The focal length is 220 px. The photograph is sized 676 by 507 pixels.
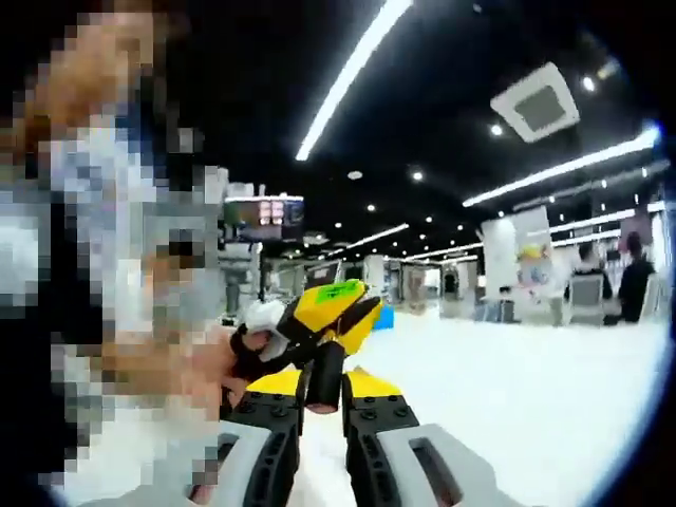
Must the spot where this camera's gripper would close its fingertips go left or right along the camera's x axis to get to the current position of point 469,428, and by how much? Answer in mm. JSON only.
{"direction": "right", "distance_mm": 168}

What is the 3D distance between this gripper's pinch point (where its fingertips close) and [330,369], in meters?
0.02

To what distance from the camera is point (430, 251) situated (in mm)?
5446

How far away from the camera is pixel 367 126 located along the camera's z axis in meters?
2.56

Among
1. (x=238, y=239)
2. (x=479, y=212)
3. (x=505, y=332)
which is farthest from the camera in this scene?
(x=479, y=212)

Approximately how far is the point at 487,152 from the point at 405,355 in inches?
144.29

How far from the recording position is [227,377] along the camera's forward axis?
176 mm

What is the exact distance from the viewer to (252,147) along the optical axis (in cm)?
296.5

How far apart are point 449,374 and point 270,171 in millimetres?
3986

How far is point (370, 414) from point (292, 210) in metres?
1.76

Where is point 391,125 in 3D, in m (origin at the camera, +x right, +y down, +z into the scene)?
(0.846, -1.894, 2.481)

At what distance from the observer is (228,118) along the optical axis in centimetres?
231.2

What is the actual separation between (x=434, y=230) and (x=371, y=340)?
5.61m

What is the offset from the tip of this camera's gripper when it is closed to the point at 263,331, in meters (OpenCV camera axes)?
(-0.063, -0.003, 0.040)

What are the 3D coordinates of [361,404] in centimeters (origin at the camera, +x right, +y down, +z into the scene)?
(1.3, 5.5, 7.6)

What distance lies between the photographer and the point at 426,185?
3815mm

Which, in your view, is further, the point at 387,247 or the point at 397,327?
the point at 387,247

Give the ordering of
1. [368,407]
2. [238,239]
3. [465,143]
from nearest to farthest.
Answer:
[368,407]
[238,239]
[465,143]

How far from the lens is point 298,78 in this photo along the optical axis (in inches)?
70.53

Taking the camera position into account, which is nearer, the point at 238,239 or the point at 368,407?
the point at 368,407

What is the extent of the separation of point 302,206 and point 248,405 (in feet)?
5.77

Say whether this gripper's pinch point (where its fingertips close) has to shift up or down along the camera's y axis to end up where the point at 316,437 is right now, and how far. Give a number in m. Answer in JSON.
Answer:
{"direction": "down", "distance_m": 0.147}

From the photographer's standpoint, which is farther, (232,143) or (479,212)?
(479,212)

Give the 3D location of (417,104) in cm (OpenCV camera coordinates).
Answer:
(109.2, -198.1, 203.3)

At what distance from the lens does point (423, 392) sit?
31.7cm

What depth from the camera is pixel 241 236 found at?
5.619 feet

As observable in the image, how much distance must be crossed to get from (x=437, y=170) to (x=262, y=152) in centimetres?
297.1
